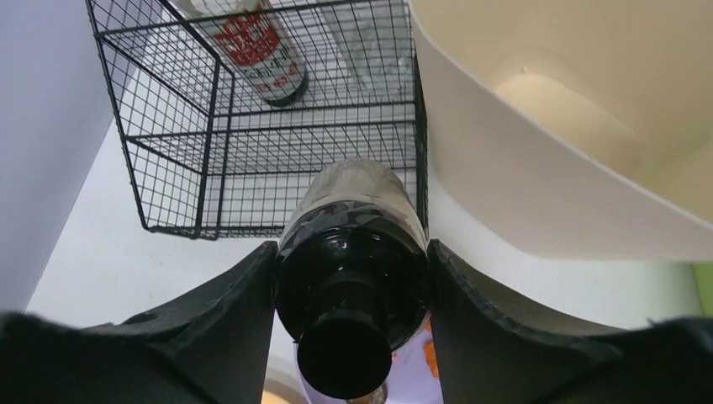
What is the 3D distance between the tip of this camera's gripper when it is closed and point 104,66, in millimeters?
284

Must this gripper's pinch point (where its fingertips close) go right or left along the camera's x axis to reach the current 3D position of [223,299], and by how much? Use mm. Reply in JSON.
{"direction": "left", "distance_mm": 30}

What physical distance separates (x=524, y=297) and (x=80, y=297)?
0.555m

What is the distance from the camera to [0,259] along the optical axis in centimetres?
45.9

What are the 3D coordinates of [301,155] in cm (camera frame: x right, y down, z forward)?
(-6.6, -6.0, 43.5)

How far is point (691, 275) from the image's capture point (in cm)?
33.7

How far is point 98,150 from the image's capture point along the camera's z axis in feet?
1.668

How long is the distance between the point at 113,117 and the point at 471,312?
0.593m

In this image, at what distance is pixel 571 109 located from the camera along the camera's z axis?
388mm

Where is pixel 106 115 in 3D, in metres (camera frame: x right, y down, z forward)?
(-0.367, -0.131, 0.526)

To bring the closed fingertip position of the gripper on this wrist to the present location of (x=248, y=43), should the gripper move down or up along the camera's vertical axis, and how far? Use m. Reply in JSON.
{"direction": "up", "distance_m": 0.156}

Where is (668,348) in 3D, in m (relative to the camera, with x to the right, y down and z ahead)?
(0.031, 0.014, 0.035)

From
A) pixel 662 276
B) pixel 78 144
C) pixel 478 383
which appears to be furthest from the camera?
pixel 78 144

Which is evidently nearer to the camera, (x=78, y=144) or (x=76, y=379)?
(x=76, y=379)

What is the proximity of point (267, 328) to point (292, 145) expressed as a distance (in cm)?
34.9

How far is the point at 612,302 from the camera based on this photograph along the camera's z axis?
34.6 centimetres

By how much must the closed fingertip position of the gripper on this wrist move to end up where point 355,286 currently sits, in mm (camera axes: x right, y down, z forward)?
(1, 6, -45)

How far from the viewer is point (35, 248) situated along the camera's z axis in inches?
19.09

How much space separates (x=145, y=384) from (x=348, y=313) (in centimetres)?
4.9

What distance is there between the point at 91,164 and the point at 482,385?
1.960 feet

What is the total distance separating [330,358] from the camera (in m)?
0.095

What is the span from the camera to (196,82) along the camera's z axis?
1.565ft

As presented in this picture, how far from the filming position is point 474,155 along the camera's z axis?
21.4 centimetres

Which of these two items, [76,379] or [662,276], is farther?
[662,276]

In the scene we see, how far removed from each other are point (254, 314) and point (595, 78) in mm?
404

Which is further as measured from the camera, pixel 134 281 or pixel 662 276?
pixel 134 281

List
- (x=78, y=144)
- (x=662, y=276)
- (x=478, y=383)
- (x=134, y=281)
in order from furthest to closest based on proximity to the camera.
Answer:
(x=78, y=144), (x=134, y=281), (x=662, y=276), (x=478, y=383)
